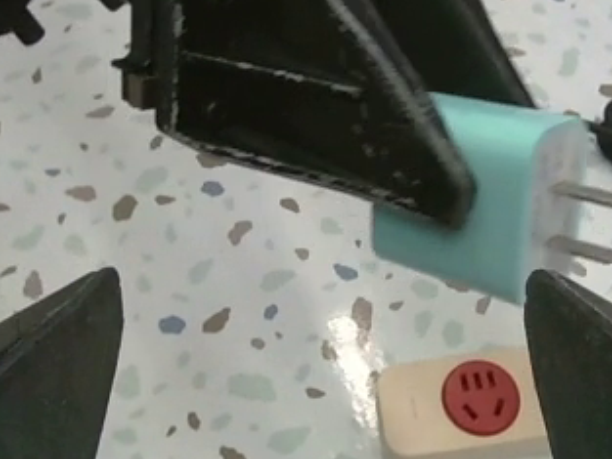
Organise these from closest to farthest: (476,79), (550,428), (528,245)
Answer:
(550,428) → (528,245) → (476,79)

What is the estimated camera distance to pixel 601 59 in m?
0.533

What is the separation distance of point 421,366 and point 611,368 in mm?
283

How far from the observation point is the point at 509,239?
0.162m

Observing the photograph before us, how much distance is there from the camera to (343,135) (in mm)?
177

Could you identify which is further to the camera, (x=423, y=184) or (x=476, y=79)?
(x=476, y=79)

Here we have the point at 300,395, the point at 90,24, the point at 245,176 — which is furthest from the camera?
the point at 90,24

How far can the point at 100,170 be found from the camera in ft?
1.709

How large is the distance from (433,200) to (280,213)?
12.60 inches

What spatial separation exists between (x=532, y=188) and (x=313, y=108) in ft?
0.179

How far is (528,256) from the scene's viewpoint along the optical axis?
163 millimetres

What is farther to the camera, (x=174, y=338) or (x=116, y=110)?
(x=116, y=110)

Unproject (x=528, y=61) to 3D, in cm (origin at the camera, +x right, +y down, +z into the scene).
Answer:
(15.9, -12.0, 54.0)

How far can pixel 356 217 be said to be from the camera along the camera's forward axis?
1.557 ft

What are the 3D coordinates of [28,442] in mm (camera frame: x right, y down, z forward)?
(-38, 29, 107)

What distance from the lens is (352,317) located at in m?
0.434

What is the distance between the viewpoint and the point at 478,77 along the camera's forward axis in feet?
0.622

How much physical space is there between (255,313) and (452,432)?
0.445 feet

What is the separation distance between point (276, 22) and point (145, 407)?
0.285 meters

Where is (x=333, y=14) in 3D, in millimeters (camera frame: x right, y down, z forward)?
(6, -47, 166)

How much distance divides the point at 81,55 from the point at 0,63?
0.212 ft

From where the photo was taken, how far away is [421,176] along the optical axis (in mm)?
165

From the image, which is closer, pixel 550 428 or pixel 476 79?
pixel 550 428
